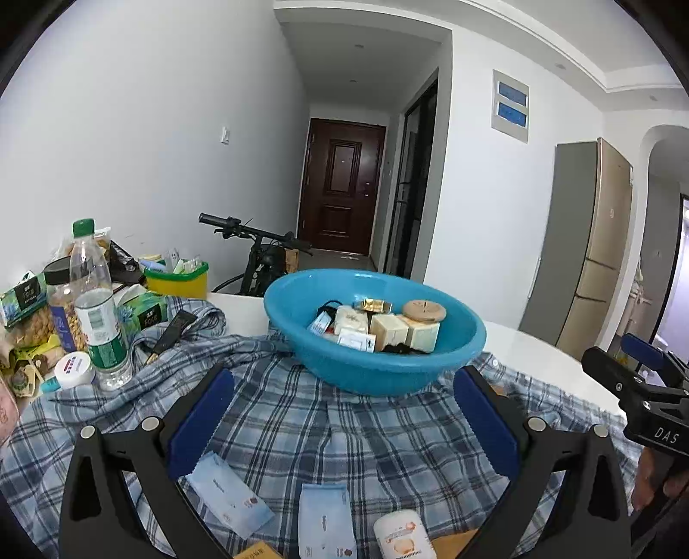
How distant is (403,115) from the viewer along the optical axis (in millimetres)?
2750

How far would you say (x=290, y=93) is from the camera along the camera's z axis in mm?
2135

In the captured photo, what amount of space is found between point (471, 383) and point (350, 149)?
4.33 metres

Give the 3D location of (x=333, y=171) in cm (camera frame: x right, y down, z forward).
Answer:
(-16.0, -189.5, 390.5)

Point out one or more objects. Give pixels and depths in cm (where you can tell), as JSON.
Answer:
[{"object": "blue plaid shirt", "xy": [310, 422], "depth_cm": 28.7}, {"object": "green cap", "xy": [84, 228]}, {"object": "round tan disc", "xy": [424, 311], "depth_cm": 45.7}, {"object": "blue plastic basin", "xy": [375, 331], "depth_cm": 42.8}, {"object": "small white jar", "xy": [74, 369]}]

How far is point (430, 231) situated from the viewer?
65.09 inches

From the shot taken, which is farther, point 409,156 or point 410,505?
point 409,156

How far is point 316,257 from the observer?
3.92 metres

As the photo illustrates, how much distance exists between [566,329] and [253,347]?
1864mm

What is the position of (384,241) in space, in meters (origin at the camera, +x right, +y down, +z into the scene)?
(0.532, -0.650, 3.434)

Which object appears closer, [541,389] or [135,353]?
[135,353]

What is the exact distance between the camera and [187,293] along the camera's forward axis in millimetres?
453

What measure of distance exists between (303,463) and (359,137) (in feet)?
14.26

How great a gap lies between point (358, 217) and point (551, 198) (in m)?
3.09

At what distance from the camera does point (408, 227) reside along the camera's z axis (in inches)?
102.15

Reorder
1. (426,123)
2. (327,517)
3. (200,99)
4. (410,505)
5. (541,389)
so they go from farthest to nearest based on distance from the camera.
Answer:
(426,123) → (200,99) → (541,389) → (410,505) → (327,517)

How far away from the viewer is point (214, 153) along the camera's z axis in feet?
3.54

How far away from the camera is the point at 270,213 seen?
96.66 inches
